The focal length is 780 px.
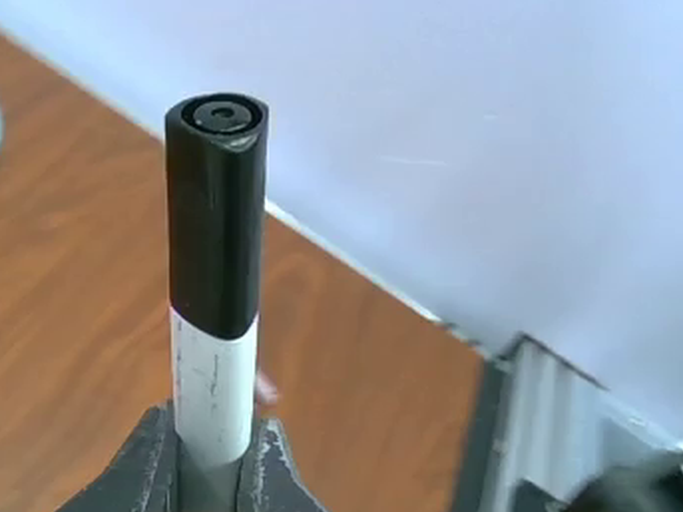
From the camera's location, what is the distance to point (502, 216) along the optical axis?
74.4 cm

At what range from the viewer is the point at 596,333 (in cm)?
77.4

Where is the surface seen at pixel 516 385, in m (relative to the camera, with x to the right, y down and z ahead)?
(0.161, 0.121, 0.737)

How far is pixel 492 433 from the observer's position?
675mm

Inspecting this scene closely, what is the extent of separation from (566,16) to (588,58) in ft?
0.126

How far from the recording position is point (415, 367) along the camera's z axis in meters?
0.684

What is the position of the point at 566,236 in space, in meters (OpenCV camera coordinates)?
(0.203, -0.017, 0.736)

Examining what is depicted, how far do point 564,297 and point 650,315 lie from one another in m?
0.077

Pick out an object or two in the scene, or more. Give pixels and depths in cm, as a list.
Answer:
- black-capped pen [216, 343]: 10.7 cm

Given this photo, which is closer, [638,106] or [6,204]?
[6,204]

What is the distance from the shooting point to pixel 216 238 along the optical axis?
95mm

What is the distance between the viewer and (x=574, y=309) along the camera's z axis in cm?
76.8

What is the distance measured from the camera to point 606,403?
2.586ft

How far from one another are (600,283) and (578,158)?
0.125m

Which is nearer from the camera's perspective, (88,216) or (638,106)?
(88,216)

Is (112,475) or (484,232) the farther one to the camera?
(484,232)

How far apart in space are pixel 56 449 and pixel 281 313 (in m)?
0.242

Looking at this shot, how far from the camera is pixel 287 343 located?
2.028 ft
